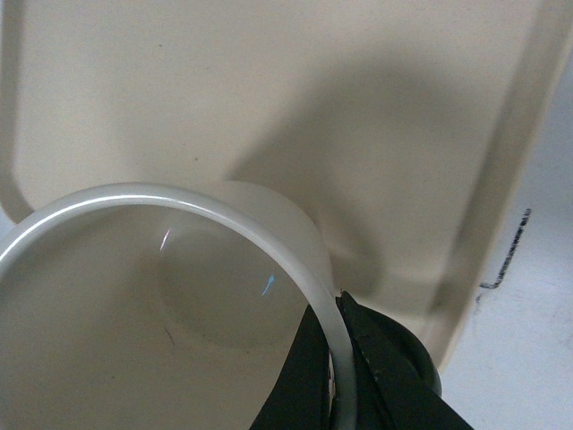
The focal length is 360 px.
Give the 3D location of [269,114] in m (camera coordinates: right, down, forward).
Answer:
(-0.008, -0.051, 0.172)

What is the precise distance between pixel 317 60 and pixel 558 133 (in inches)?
4.04

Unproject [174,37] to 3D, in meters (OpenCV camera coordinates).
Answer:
(-0.057, -0.092, 0.178)

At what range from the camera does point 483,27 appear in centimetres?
14.1

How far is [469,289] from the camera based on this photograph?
0.152 meters

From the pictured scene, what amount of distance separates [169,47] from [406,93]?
0.119 meters

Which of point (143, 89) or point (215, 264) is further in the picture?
point (143, 89)

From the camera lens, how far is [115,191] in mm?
72

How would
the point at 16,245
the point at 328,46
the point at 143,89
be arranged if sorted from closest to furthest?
1. the point at 16,245
2. the point at 328,46
3. the point at 143,89

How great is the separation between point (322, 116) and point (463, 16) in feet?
0.224

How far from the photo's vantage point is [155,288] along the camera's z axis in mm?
158

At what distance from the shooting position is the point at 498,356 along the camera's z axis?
15.5 centimetres

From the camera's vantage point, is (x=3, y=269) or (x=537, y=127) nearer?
(x=3, y=269)

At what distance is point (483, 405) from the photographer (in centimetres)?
16.0

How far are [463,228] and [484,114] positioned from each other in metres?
0.048

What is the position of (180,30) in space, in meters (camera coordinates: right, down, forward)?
(-0.053, -0.095, 0.177)

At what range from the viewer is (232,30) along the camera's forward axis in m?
0.170

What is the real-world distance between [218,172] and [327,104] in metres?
0.064

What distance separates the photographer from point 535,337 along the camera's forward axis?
0.486ft

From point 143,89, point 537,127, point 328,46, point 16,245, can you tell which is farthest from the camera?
point 143,89

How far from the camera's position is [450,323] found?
0.508 feet

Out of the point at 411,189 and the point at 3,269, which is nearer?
the point at 3,269
